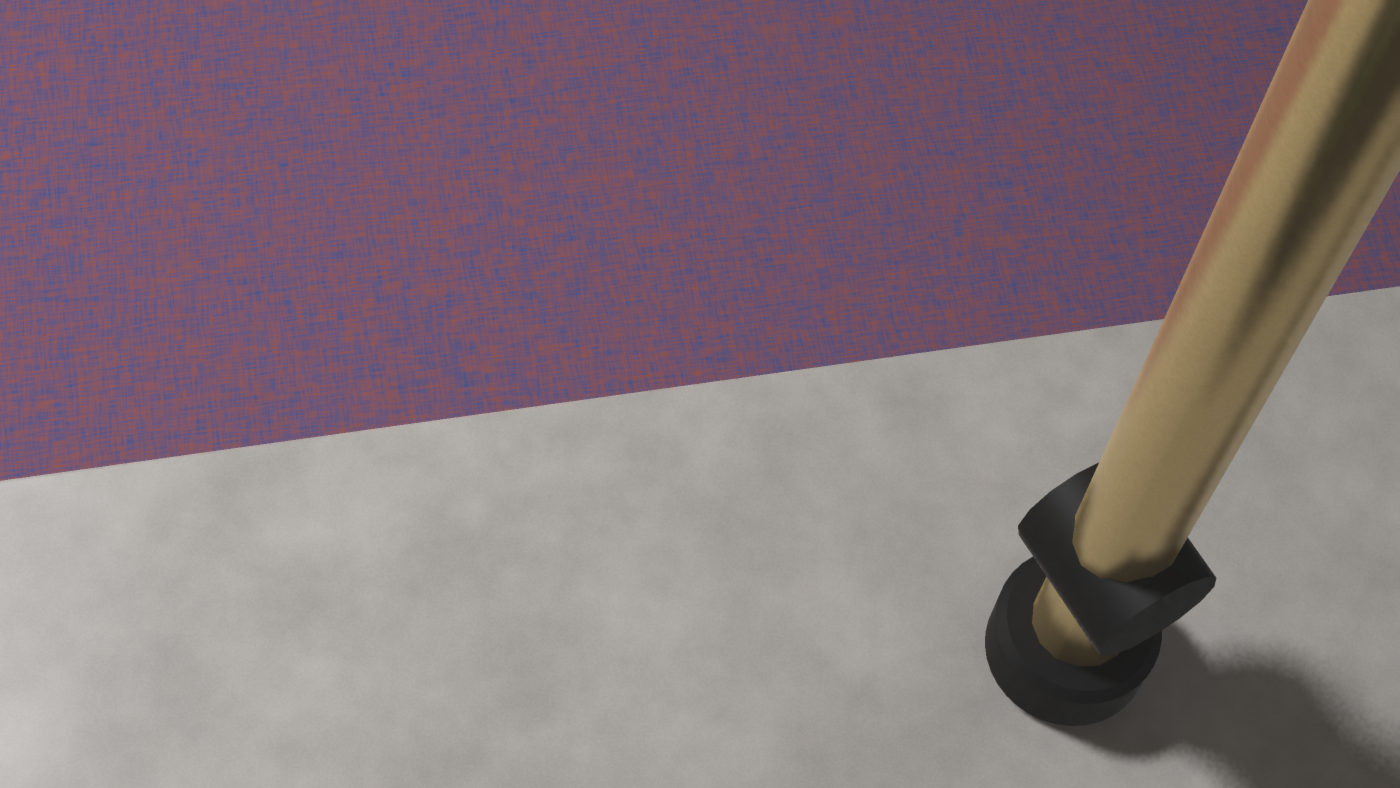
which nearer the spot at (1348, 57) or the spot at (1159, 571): spot at (1348, 57)
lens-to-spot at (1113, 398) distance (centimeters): 97.3
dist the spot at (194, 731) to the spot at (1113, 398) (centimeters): 42.4
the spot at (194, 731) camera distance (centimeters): 88.2
